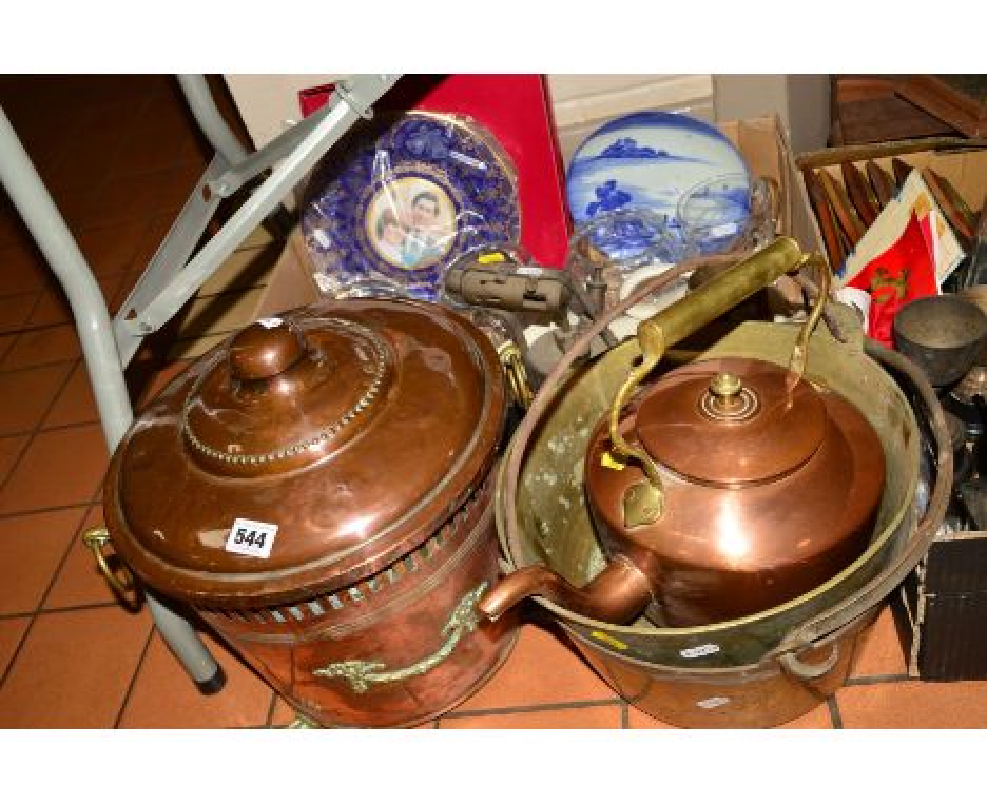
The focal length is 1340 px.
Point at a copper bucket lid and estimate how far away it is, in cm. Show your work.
Location: (306, 452)
Opposite edges: (117, 544), (496, 359)
Size in pixels = sqrt((496 - 117)^2 + (544 - 359)^2) = 422 px
Physical size ≈ 37.0 cm
Depth = focal length * physical size / size in pixels = 1340 * 37.0 / 422 = 117.5 cm
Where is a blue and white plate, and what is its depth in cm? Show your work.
Location: (408, 205)
Opposite edges: (311, 253), (507, 156)
Size in pixels = sqrt((507 - 311)^2 + (253 - 156)^2) = 219 px
Physical size ≈ 27.9 cm
Depth = focal length * physical size / size in pixels = 1340 * 27.9 / 219 = 170.7 cm
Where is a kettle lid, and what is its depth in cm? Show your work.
Location: (732, 422)
Opposite edges: (637, 422), (827, 420)
Size in pixels = sqrt((827 - 637)^2 + (422 - 420)^2) = 190 px
Physical size ≈ 15.4 cm
Depth = focal length * physical size / size in pixels = 1340 * 15.4 / 190 = 108.6 cm
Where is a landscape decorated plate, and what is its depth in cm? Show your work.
Location: (650, 165)
Opposite edges: (566, 180), (737, 150)
Size in pixels = sqrt((737 - 566)^2 + (180 - 150)^2) = 174 px
Physical size ≈ 22.2 cm
Depth = focal length * physical size / size in pixels = 1340 * 22.2 / 174 = 171.0 cm
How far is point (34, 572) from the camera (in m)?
1.694
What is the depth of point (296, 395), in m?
1.173
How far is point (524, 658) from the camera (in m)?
1.419
